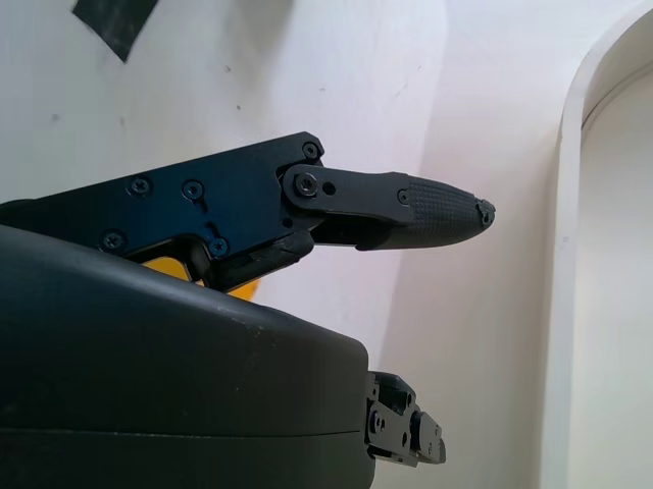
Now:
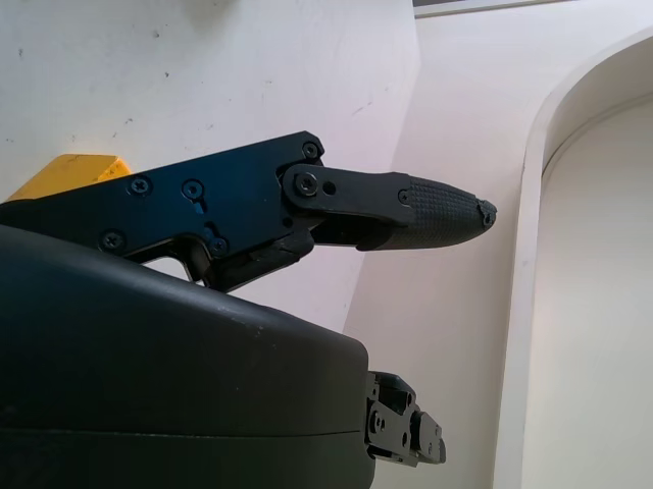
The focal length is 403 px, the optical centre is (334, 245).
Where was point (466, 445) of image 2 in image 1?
[510, 413]
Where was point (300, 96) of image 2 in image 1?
[348, 94]
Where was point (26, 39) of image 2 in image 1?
[126, 103]
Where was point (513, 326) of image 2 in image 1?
[558, 301]
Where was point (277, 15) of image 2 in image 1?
[325, 16]
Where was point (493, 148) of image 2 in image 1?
[523, 112]
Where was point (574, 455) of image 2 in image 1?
[618, 419]
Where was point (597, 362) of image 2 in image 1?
[639, 328]
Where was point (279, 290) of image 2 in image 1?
[337, 290]
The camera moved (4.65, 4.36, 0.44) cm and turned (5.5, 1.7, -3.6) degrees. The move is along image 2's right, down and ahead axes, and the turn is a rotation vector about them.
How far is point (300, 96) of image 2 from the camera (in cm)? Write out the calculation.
In image 1: (348, 94)
Lens distortion: small
Without the rotation = (348, 94) rotated by (-5.5, -1.7, 3.6) degrees = (344, 138)
Parallax in x = 344 - 300 = 44 px
Pixels from centre = 344 - 334 = 10 px
Depth = (focal length * move right - pixels from centre * move ahead) / parallax = (403 * 4.65 - 10 * 0.44) / 44 = (1873.95 - 4.4) / 44 = 1869.55 / 44 = 42.5 cm
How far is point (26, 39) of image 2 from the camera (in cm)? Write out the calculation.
In image 1: (126, 103)
Lens distortion: small
Without the rotation = (126, 103) rotated by (-5.5, -1.7, 3.6) degrees = (125, 131)
Parallax in x = 125 - 26 = 99 px
Pixels from centre = 125 - 334 = -209 px
Depth = (focal length * move right - pixels from centre * move ahead) / parallax = (403 * 4.65 - (-209) * 0.44) / 99 = (1873.95 - (-91.96)) / 99 = 1965.91 / 99 = 19.9 cm
